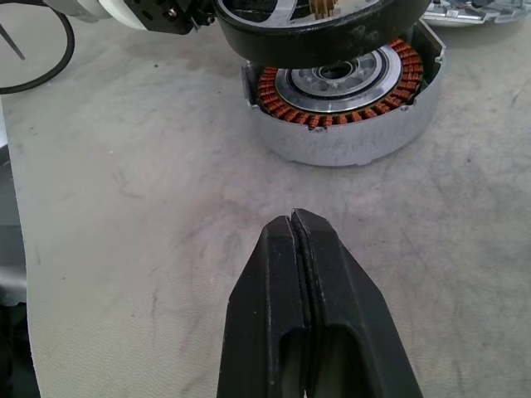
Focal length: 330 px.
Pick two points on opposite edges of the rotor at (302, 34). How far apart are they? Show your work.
True size ~ 6.3 cm
Endpoints: (224, 34), (399, 34)
Apparent size = 399 - 224 = 175 px
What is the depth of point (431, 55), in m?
0.148
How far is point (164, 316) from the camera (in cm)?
13.8
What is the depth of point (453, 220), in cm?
12.9
